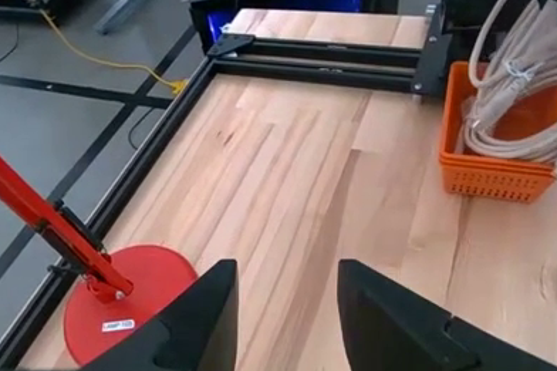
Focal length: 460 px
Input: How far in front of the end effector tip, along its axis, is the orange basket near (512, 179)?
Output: 338 mm
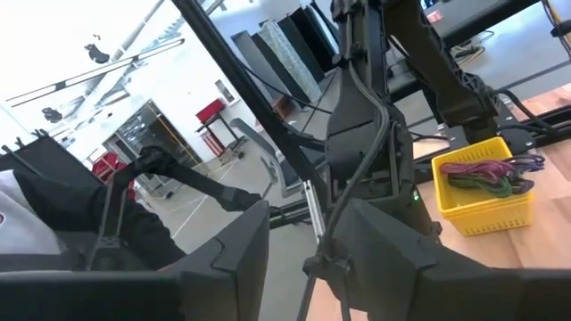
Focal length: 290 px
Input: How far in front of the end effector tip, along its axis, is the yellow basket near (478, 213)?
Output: 261 mm
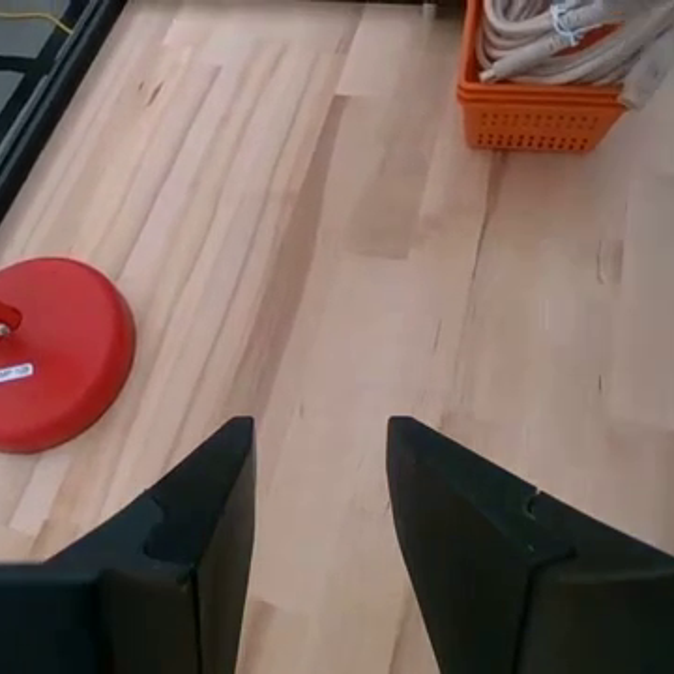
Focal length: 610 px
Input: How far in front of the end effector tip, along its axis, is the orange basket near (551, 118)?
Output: 342 mm
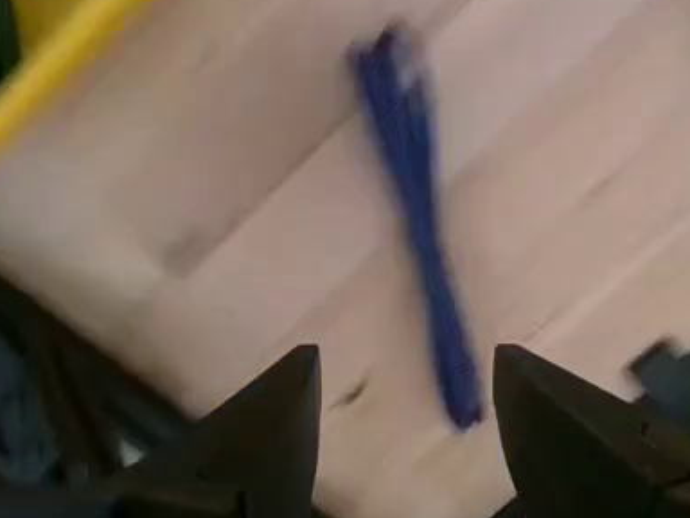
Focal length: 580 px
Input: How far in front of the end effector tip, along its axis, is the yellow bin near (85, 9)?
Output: 61 mm
